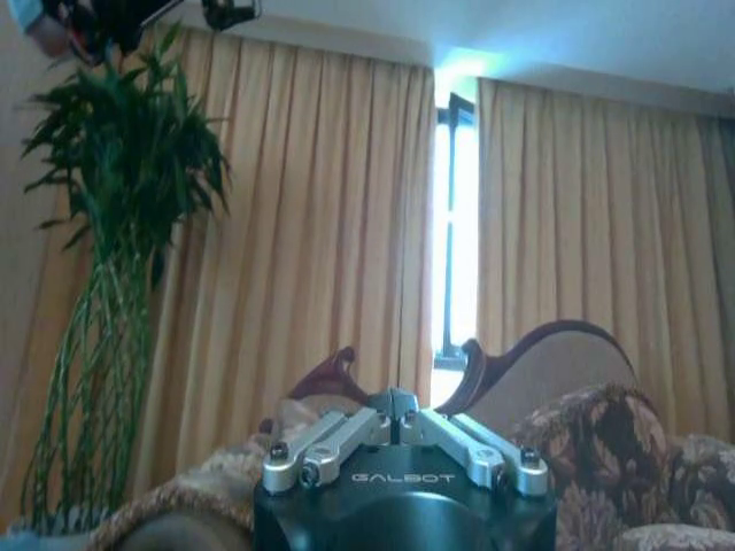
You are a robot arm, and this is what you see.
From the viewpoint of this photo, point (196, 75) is 2488 mm away.
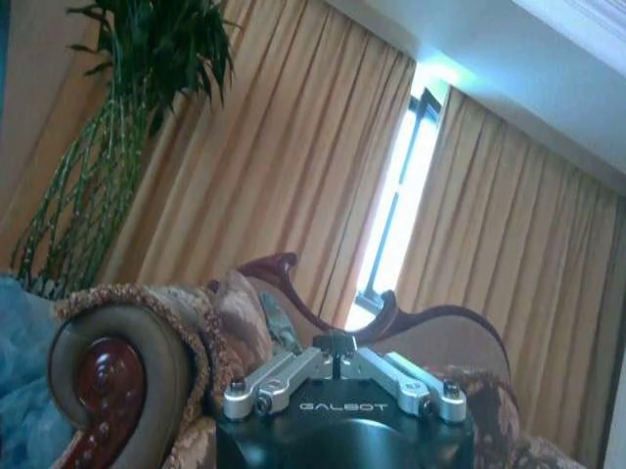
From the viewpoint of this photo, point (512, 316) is 2688 mm away.
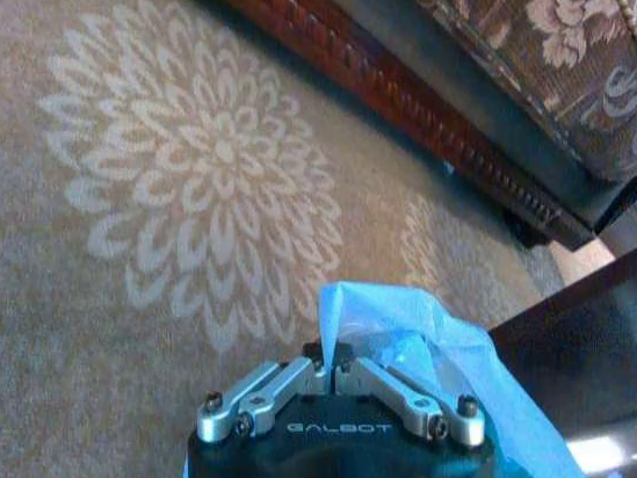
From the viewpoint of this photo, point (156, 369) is 376 mm away.
